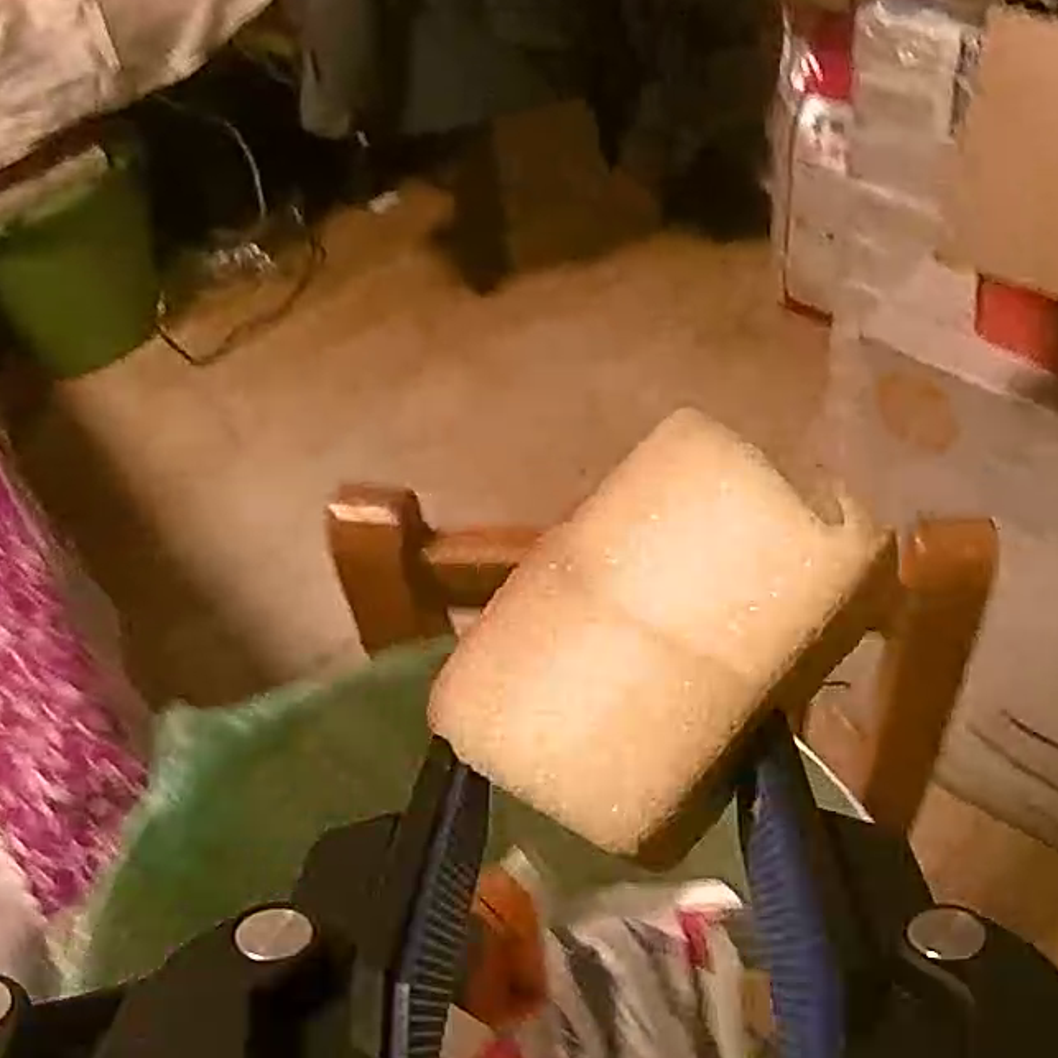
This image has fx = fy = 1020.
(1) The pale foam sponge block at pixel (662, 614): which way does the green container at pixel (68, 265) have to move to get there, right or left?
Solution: Right.
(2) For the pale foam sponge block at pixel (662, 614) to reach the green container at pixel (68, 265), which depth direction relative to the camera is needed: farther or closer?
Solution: Farther.
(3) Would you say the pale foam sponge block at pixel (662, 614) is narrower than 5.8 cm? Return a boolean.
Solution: True
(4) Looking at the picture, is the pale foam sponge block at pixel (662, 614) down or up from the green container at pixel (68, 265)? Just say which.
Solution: Down.
